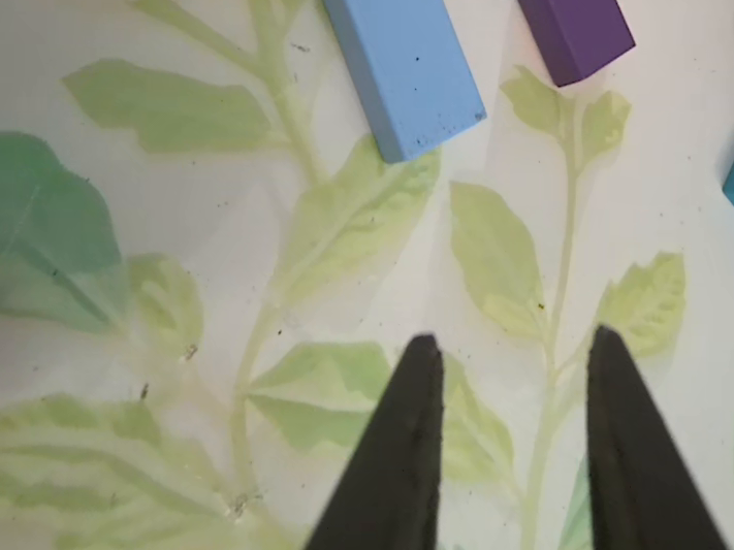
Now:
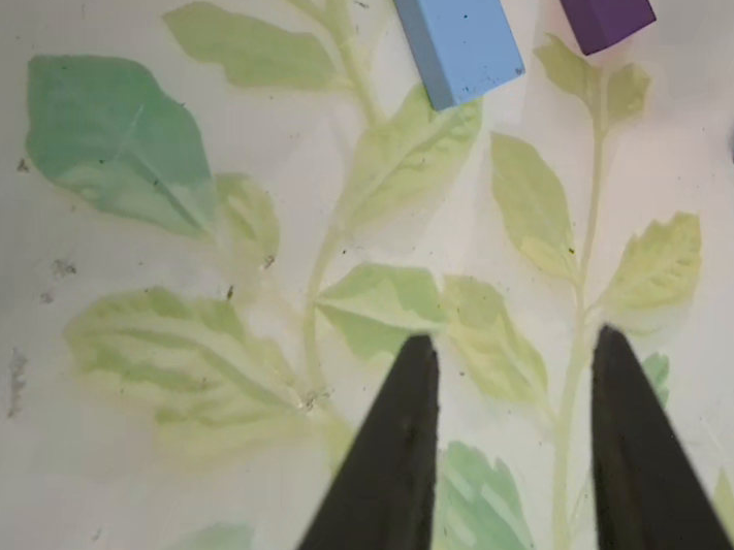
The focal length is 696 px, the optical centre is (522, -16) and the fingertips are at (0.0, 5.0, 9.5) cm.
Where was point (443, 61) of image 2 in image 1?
[391, 111]
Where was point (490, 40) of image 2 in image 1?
[447, 84]
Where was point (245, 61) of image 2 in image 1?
[162, 123]
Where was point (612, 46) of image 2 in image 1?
[588, 77]
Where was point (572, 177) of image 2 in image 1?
[542, 224]
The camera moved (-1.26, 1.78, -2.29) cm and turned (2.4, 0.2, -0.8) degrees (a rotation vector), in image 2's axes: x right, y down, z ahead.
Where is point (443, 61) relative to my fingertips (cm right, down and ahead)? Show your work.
Match in image 1: (391, 111)
Lens distortion: small
With the camera's turn undone = (391, 111) rotated by (-2.4, -0.2, 0.8) degrees = (385, 140)
Shift in y = 140 - 61 = 79 px
Pixels from centre = 140 - (-16) = 156 px
Depth = (focal length * move down - pixels from centre * move ahead) / shift = (696 * 1.78 - 156 * (-2.29)) / 79 = (1238.88 - (-357.24)) / 79 = 1596.12 / 79 = 20.2 cm
Right of the camera = (x - centre x) * depth / focal length = (443 - 522) * 20.2 / 696 = -2.3 cm
Down from the camera = (y - centre y) * depth / focal length = (61 - (-16)) * 20.2 / 696 = 2.2 cm
From the fingertips = (right, down, depth) - fingertips = (-2.3, 2.2, 20.2) - (0.0, 5.0, 9.5) = (-2.3, -2.8, 10.7) cm
Between the fingers? no
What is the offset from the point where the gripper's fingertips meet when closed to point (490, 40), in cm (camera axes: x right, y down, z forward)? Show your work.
Match in image 1: (447, 84)
Lens distortion: small
With the camera's turn undone = (447, 84) rotated by (-2.4, -0.2, 0.8) degrees = (442, 113)
Shift in y = 113 - 40 = 73 px
Pixels from centre = 113 - (-16) = 129 px
Depth = (focal length * move down - pixels from centre * move ahead) / shift = (696 * 1.78 - 129 * (-2.29)) / 73 = (1238.88 - (-295.41)) / 73 = 1534.29 / 73 = 21.0 cm
Right of the camera = (x - centre x) * depth / focal length = (490 - 522) * 21.0 / 696 = -1.0 cm
Down from the camera = (y - centre y) * depth / focal length = (40 - (-16)) * 21.0 / 696 = 1.7 cm
From the fingertips = (right, down, depth) - fingertips = (-1.0, 1.7, 21.0) - (0.0, 5.0, 9.5) = (-1.0, -3.3, 11.5) cm
Between the fingers? no
